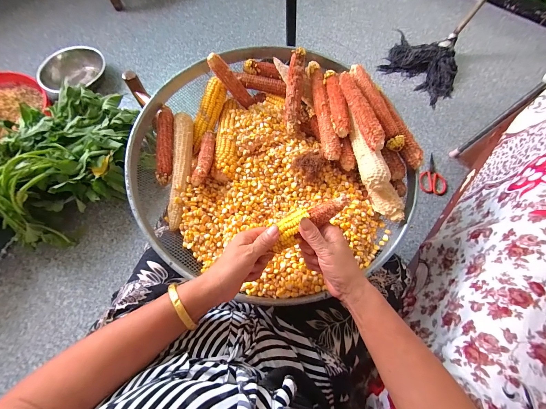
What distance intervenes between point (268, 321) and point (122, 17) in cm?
156.9

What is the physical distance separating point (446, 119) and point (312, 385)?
3.640 ft

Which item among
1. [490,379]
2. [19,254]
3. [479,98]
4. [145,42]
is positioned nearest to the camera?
[490,379]

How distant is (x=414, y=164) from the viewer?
422 mm

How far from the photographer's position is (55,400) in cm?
22.5

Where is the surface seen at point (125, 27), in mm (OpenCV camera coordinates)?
(-717, -861, 1193)

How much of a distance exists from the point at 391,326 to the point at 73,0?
6.106ft

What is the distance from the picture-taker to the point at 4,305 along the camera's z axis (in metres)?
0.734

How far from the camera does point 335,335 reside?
0.396 metres

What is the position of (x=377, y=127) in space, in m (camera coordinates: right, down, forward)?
(0.166, -0.123, 0.390)

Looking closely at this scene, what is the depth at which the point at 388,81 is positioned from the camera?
3.510 ft

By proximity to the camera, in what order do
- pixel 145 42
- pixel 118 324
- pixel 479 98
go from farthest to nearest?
pixel 145 42 > pixel 479 98 > pixel 118 324

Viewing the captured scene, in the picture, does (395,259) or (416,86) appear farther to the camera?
(416,86)

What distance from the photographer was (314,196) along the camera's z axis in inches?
18.12

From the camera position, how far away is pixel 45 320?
0.719 metres

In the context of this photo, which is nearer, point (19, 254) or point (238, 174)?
point (238, 174)

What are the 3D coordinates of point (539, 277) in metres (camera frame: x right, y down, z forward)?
(0.362, 0.099, 0.333)

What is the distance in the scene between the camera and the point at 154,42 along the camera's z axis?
114.9cm

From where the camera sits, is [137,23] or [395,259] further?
[137,23]

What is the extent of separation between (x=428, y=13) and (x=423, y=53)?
1.044 feet

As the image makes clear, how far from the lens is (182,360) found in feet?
0.902

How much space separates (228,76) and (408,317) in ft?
1.960

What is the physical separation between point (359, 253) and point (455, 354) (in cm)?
17.6
